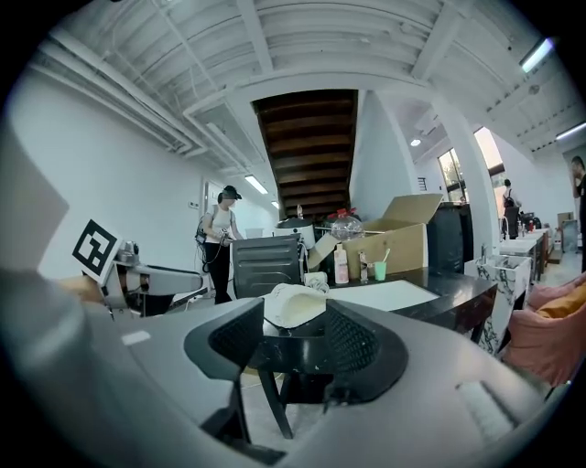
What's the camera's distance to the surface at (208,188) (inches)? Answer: ~89.0 inches
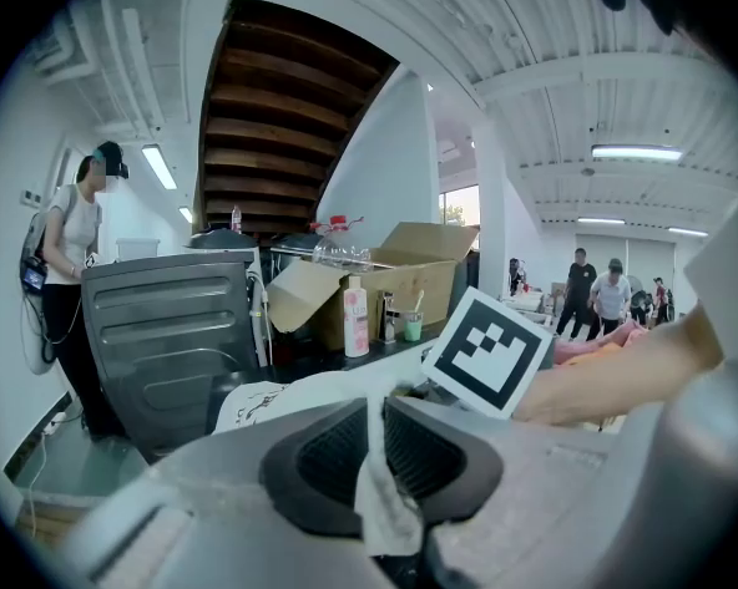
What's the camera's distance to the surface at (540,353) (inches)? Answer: ~3.4 inches
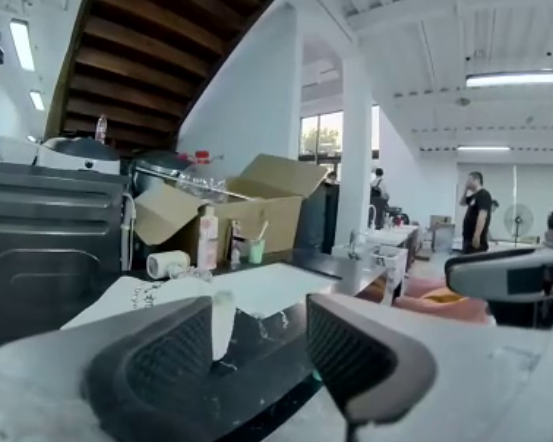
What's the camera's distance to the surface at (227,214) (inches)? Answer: ~32.2 inches
